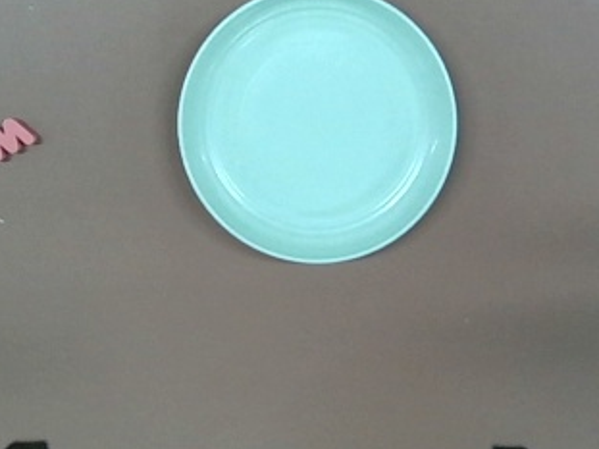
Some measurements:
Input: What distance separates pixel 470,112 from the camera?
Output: 54.9 cm
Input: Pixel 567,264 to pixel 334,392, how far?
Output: 20.8 cm
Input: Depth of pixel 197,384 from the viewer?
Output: 60.1 cm
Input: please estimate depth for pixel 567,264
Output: 57.2 cm
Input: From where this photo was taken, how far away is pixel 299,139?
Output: 55.2 cm
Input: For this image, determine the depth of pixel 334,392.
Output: 59.9 cm
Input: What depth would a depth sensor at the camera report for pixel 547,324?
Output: 58.3 cm
